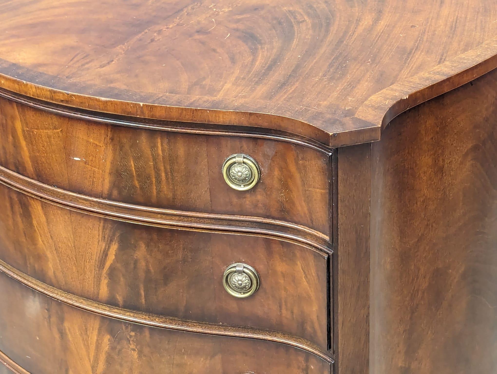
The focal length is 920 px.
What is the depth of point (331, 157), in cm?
98.6
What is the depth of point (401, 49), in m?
1.114
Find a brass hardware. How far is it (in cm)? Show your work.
Position in the image: (241, 172)
Endpoints: (224, 160), (256, 183)
Apparent span = √((256 − 224)² + (183 − 160)²) = 39 px
Real span ≈ 4.4 cm
Distance = focal length × real span / apparent span = 920 × 4.4 / 39 = 103.8 cm
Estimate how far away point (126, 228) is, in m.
1.113
